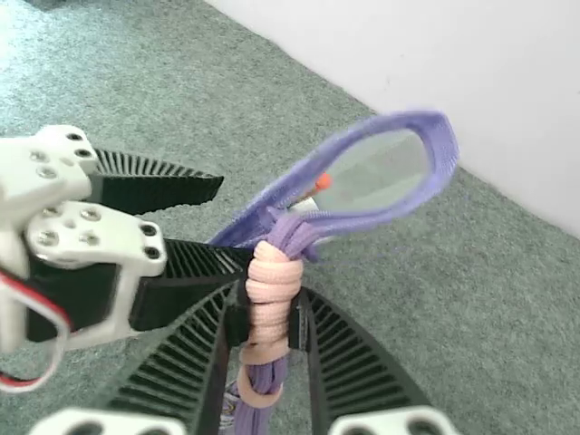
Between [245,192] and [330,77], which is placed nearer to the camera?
[245,192]

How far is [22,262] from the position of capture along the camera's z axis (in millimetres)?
108

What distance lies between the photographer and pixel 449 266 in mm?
396

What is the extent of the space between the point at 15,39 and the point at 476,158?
51.6 centimetres

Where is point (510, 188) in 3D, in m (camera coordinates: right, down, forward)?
(0.234, -0.033, 0.454)

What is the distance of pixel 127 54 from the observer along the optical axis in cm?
45.6

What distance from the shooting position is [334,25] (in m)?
0.449

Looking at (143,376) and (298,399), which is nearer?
(143,376)

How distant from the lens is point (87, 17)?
47.3 cm

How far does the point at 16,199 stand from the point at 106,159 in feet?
0.184

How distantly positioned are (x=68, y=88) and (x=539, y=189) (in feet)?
1.640

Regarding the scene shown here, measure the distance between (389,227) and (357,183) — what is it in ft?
0.190

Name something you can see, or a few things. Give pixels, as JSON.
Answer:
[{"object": "pink-wrapped zip cord", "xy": [270, 282]}]

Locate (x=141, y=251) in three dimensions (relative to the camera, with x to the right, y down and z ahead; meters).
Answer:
(-0.051, 0.011, 0.134)

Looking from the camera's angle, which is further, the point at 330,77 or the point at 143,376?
the point at 330,77

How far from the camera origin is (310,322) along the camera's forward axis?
111 millimetres

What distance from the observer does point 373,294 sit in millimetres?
366

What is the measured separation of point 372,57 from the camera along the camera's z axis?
447 mm
